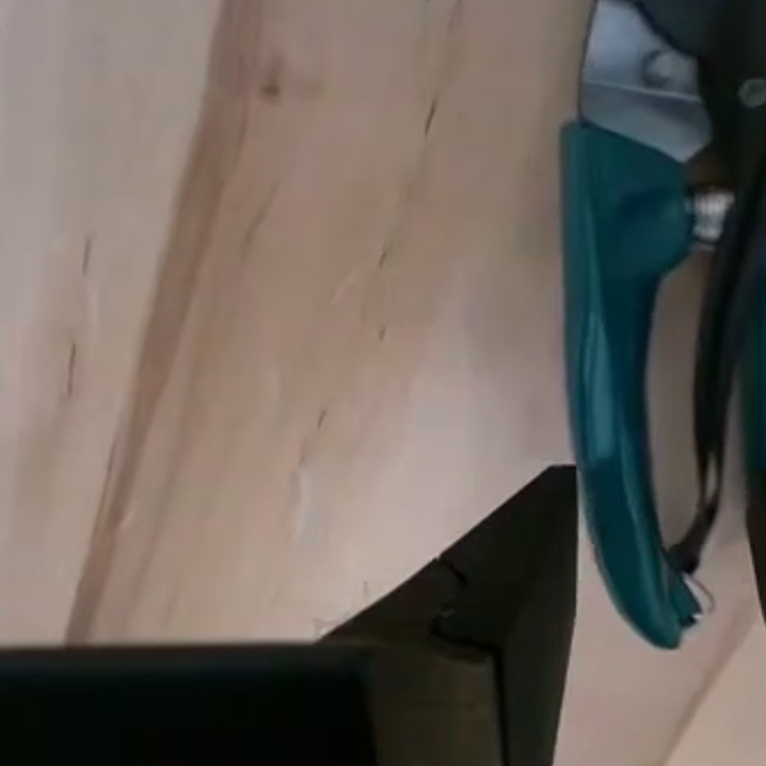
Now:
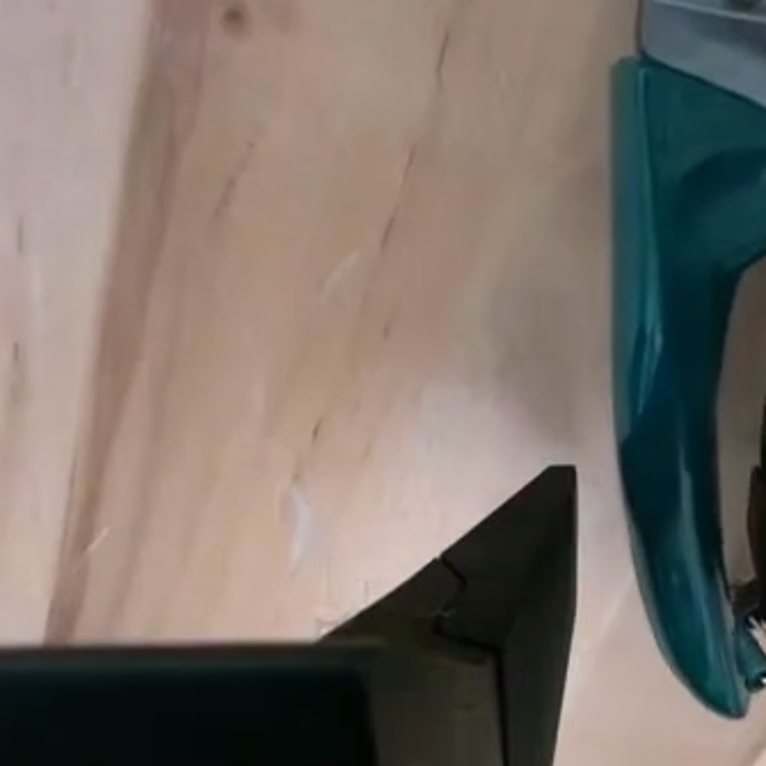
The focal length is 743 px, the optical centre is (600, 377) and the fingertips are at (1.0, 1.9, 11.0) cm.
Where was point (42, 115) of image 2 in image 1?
[115, 160]
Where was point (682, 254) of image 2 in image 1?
[616, 269]
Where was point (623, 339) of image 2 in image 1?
[572, 339]
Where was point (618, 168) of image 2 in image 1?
[566, 203]
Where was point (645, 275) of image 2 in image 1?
[589, 287]
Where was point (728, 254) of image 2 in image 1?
[649, 267]
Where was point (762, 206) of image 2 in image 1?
[672, 230]
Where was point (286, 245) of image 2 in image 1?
[304, 263]
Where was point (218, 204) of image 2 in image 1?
[250, 230]
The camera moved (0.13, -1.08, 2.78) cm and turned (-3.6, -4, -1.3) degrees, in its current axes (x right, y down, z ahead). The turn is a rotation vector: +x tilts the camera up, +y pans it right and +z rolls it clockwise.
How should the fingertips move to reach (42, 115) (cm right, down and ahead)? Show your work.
Same point in image 1: (115, 160)
Lens distortion: small
Without the rotation = (115, 160) rotated by (3.6, 4, 1.3) degrees = (182, 108)
Parallax in x = 182 - 42 = 140 px
Pixels from centre = 182 - 600 = -418 px
Depth = (focal length · move right - pixels from centre · move ahead) / parallax = (743 · 0.13 - (-418) · 2.78) / 140 = (96.59 - (-1162.04)) / 140 = 1258.63 / 140 = 9.0 cm
Right of the camera = (x - centre x) · depth / focal length = (42 - 600) · 9.0 / 743 = -6.8 cm
Down from the camera = (y - centre y) · depth / focal length = (115 - 377) · 9.0 / 743 = -3.2 cm
Offset = (right, down, depth) - fingertips = (-6.8, -3.2, 9.0) - (1.0, 1.9, 11.0) = (-7.8, -5.1, -2.0) cm
If I closed now, would that point be between the fingertips? no
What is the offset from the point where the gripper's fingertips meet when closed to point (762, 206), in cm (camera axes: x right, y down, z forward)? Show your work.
Same point in image 1: (672, 230)
Lens distortion: small
Without the rotation = (672, 230) rotated by (3.6, 4, 1.3) degrees = (730, 181)
Parallax in x = 730 - 762 = -32 px
Pixels from centre = 730 - 600 = 130 px
Depth = (focal length · move right - pixels from centre · move ahead) / parallax = (743 · 0.13 - 130 · 2.78) / (-32) = (96.59 - 361.4) / (-32) = -264.81 / (-32) = 8.3 cm
Right of the camera = (x - centre x) · depth / focal length = (762 - 600) · 8.3 / 743 = 1.8 cm
Down from the camera = (y - centre y) · depth / focal length = (206 - 377) · 8.3 / 743 = -1.9 cm
Offset = (right, down, depth) - fingertips = (1.8, -1.9, 8.3) - (1.0, 1.9, 11.0) = (0.8, -3.8, -2.7) cm
If I closed now, would that point be between the fingertips? no
